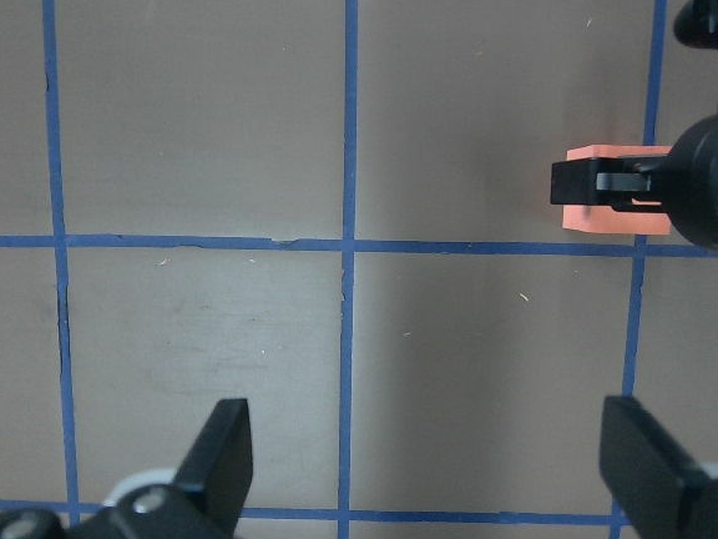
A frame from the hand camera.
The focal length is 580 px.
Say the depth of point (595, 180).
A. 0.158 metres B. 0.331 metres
B. 0.331 metres
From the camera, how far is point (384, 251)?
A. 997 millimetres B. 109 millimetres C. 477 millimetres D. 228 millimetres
C. 477 millimetres
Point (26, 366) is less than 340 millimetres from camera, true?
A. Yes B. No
B. No
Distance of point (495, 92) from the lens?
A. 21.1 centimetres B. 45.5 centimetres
B. 45.5 centimetres
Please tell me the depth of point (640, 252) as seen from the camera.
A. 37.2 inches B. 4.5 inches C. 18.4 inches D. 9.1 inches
C. 18.4 inches
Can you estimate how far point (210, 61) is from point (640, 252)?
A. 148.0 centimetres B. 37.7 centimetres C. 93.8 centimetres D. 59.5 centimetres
B. 37.7 centimetres
